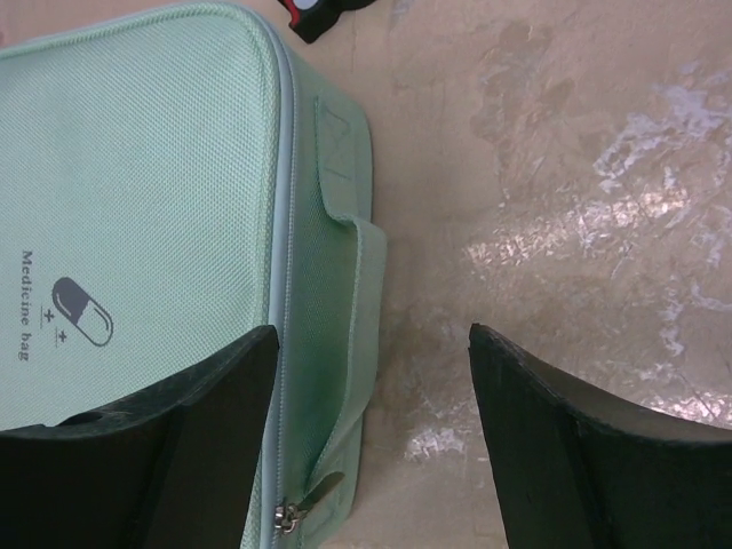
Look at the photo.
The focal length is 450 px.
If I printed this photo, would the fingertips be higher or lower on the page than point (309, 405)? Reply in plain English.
The fingertips are higher in the photo.
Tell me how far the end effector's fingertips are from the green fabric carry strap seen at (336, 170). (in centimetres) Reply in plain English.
The gap between the jaw tips and the green fabric carry strap seen at (336, 170) is about 7.8 cm.
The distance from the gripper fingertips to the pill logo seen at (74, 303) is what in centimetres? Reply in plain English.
Measured at the fingertips, my distance to the pill logo seen at (74, 303) is 13.8 cm.
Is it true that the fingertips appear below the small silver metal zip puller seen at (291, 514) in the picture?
No.
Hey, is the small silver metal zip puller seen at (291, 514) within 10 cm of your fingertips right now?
Yes
